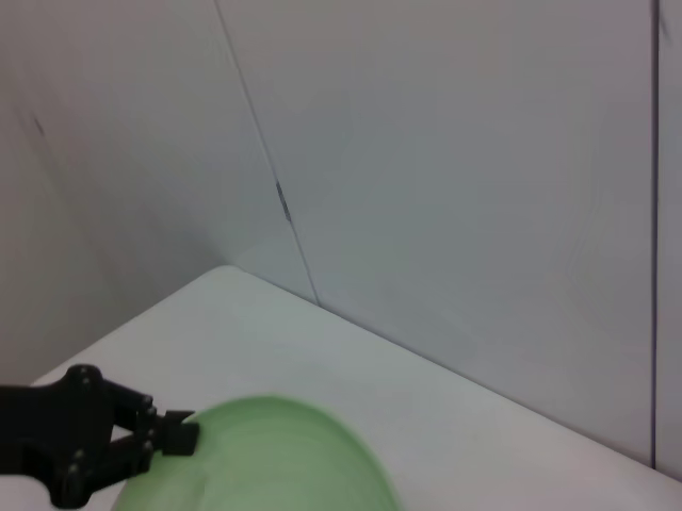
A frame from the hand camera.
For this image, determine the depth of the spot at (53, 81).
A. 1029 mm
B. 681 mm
A
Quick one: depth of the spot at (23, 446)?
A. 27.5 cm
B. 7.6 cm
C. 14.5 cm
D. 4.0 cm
A
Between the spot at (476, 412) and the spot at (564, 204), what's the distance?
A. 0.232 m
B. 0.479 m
A
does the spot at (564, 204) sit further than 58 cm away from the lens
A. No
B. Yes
A
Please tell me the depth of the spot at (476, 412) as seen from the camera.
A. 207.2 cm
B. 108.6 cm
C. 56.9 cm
C
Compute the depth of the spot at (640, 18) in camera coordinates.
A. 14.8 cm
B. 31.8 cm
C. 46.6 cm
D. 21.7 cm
B
